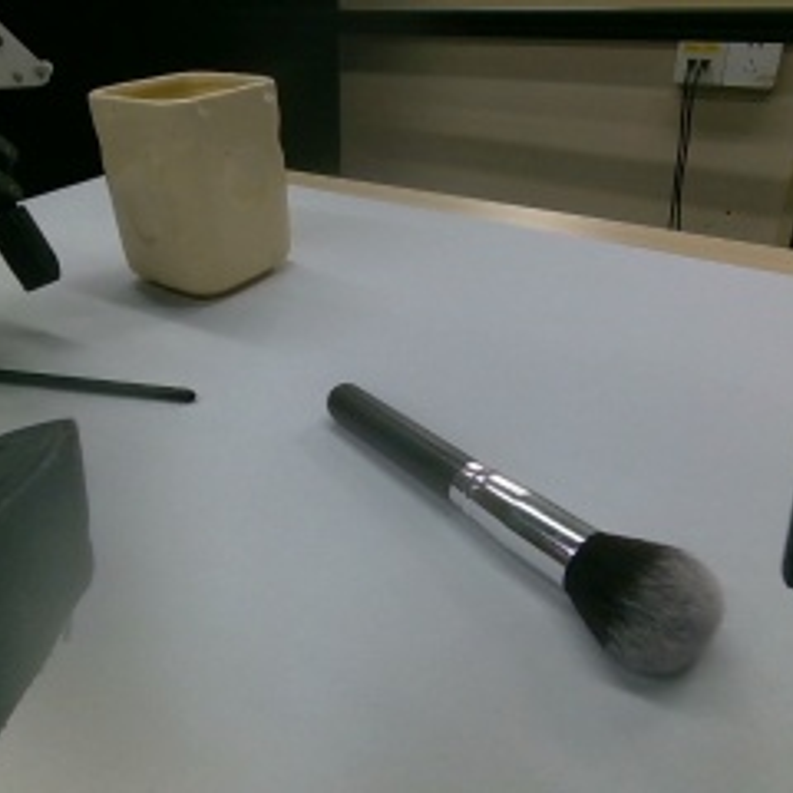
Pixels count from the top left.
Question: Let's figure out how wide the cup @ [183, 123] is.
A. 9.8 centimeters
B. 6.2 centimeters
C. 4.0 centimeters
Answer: A. 9.8 centimeters

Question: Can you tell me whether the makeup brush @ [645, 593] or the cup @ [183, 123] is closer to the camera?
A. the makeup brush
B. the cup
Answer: A. the makeup brush

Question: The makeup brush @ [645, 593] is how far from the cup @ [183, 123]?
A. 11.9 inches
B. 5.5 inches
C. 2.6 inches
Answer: A. 11.9 inches

